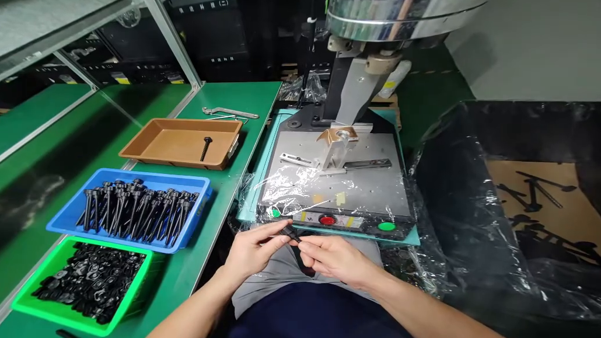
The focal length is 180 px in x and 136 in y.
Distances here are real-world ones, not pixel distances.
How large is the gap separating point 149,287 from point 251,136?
2.078ft

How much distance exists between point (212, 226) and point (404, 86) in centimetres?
258.3

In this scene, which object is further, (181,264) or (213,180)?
(213,180)

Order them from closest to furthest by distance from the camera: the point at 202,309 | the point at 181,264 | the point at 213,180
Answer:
the point at 202,309 → the point at 181,264 → the point at 213,180

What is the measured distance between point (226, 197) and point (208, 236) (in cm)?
14.3

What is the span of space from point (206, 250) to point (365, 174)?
492 mm

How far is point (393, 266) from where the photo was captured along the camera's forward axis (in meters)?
0.488

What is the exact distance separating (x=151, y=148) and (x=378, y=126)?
804 mm

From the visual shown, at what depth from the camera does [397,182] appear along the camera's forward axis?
541 millimetres

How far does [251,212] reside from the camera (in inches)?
20.78

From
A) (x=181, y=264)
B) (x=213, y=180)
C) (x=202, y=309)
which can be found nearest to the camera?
(x=202, y=309)

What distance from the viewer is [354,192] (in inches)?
19.41

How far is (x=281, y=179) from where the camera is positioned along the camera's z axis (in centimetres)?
52.6

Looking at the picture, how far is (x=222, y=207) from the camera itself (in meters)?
0.459

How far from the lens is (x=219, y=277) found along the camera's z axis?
248mm

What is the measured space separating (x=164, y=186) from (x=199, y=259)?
0.982 feet

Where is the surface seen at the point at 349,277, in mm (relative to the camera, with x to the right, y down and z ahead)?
(66, 198, 250)

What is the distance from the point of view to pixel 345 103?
0.342 meters

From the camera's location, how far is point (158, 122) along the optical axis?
62.0cm

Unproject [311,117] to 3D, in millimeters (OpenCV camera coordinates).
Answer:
(32, -251, 729)

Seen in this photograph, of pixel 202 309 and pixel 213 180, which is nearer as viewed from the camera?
pixel 202 309

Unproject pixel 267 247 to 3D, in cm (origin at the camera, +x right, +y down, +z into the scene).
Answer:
(-5.2, 16.6, 27.0)
